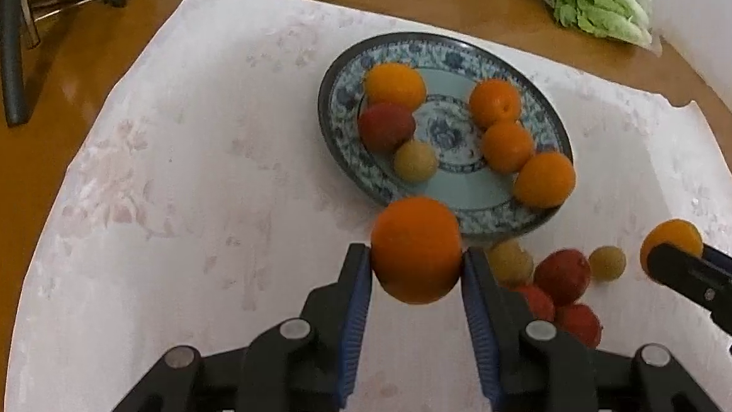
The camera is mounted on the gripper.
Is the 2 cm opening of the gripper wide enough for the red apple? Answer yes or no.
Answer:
no
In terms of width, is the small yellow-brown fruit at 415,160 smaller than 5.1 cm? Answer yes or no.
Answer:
yes
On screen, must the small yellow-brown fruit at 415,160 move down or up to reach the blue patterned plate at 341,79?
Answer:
up
